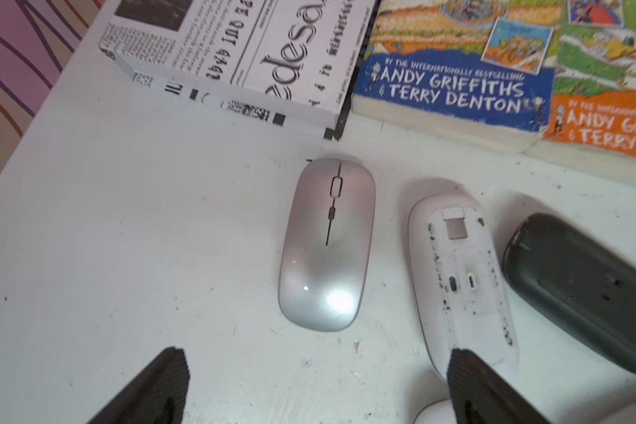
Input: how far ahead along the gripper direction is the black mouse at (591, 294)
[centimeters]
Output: Roughly 7.2cm.
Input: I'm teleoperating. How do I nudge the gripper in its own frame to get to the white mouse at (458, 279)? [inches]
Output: It's 3.3in to the right, 1.4in down and 3.2in forward.
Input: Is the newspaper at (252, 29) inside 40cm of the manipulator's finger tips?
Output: Yes
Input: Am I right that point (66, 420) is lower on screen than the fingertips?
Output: Yes.
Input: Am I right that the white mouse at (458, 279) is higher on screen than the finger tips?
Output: Yes.
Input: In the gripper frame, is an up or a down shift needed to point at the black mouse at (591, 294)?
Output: In the tool frame, pointing straight at the black mouse at (591, 294) requires the gripper to move down.
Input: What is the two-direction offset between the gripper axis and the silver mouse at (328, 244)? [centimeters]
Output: Go 0.1cm to the right and 2.2cm down.
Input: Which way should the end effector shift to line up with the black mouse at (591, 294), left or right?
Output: Looks like right.
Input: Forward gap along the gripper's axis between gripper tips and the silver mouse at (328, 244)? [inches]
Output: 3.8in more.
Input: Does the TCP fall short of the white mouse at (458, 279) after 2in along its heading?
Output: Yes
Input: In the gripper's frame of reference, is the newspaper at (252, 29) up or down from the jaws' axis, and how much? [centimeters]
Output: The up/down offset of the newspaper at (252, 29) from the tool axis, in the gripper frame, is 9.8cm up.
